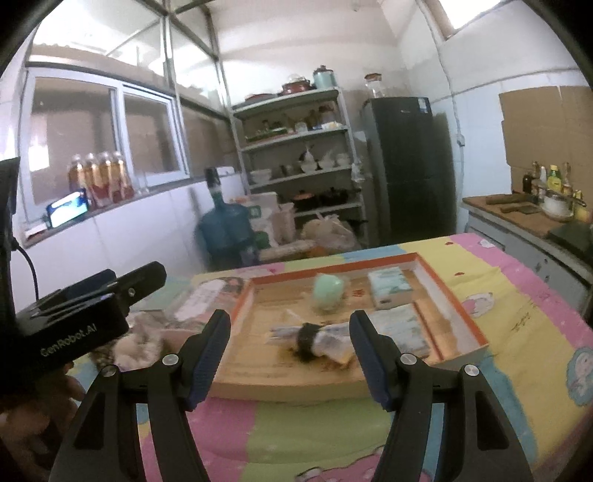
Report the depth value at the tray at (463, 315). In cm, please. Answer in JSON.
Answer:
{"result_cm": 19.7}
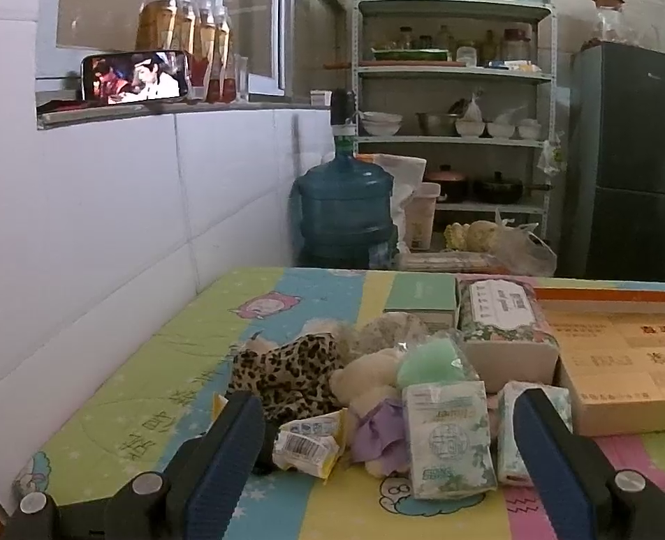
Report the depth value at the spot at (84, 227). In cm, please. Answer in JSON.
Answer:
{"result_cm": 38.8}
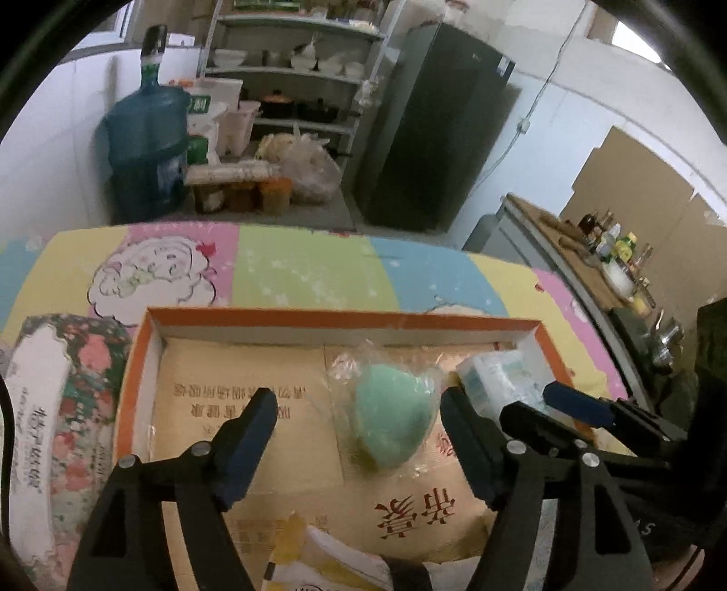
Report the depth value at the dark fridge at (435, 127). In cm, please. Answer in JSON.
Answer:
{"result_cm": 133.4}
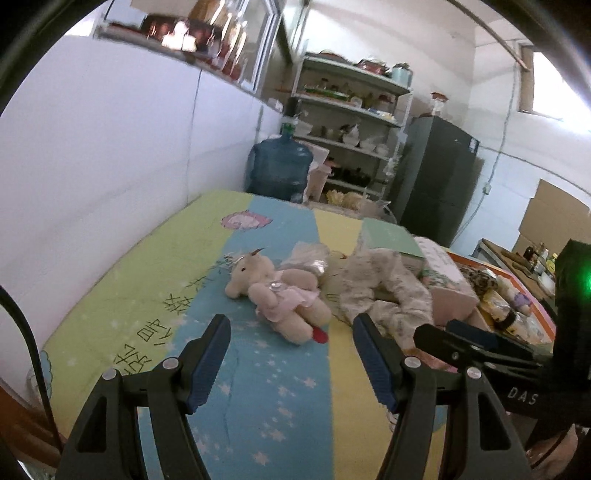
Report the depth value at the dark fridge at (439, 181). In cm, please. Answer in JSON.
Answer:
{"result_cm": 160.4}
